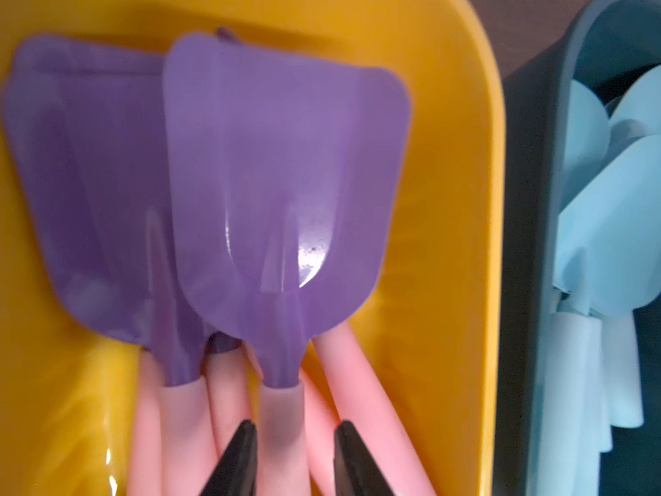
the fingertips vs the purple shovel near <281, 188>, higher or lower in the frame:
lower
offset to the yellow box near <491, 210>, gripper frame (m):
right: 0.07, up: 0.06, forward: 0.03
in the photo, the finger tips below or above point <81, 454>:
above
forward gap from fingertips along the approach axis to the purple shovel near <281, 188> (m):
0.03
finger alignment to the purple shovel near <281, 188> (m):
left: 0.00, up: 0.06
